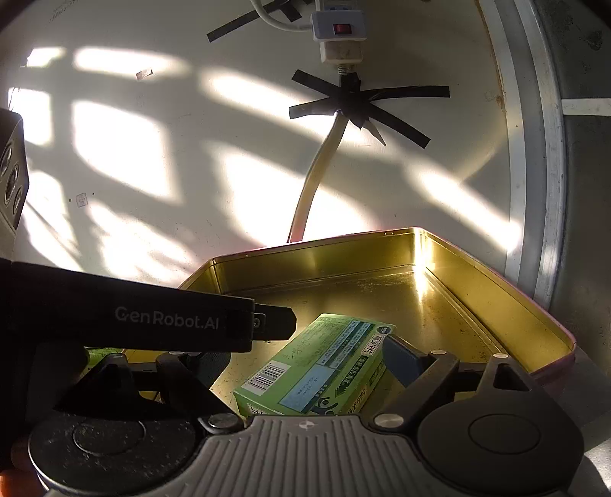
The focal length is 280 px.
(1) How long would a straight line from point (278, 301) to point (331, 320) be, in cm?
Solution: 13
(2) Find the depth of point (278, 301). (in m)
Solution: 0.38
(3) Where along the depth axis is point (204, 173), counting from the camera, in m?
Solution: 0.38
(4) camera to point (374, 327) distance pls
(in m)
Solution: 0.23
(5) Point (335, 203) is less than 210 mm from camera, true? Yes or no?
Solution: no
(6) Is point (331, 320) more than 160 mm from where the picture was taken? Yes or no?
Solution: yes
